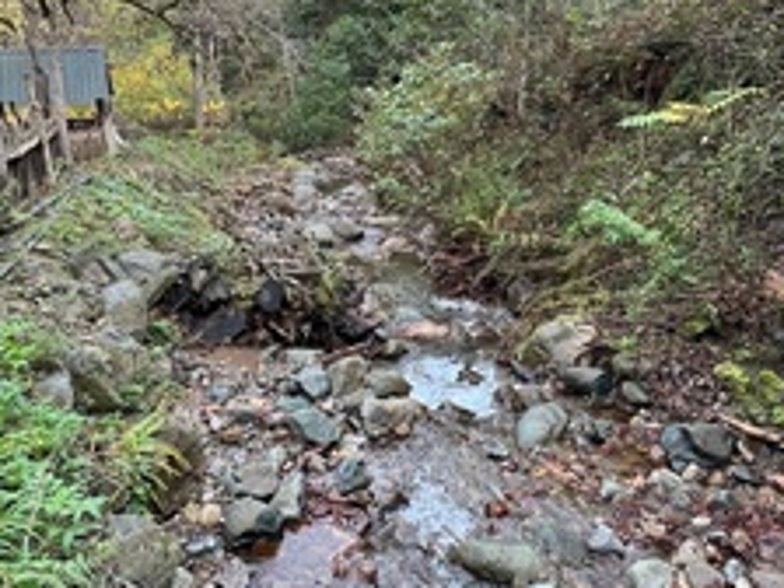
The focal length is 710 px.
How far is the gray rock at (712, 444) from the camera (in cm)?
400.4
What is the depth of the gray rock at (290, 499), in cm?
389.8
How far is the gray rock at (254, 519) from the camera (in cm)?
365.8
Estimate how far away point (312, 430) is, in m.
4.531
